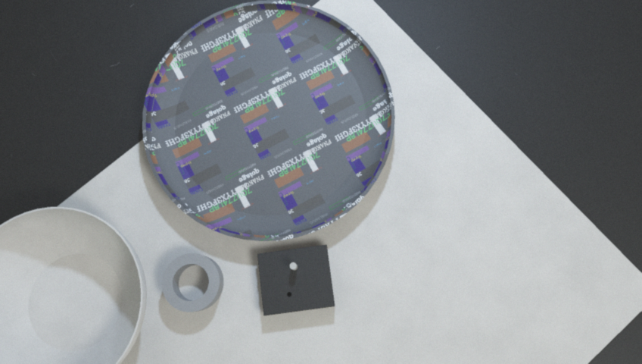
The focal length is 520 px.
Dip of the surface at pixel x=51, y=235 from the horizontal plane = 43°
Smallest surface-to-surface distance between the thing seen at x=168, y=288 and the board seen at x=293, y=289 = 3.5 cm
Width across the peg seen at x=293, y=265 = 0.6 cm
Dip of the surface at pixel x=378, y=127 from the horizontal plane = 26°
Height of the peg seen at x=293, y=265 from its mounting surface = 1.4 cm
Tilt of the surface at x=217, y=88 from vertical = 90°
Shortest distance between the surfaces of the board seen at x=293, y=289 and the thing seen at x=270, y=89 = 1.0 cm
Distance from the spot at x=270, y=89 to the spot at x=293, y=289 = 19.3 cm
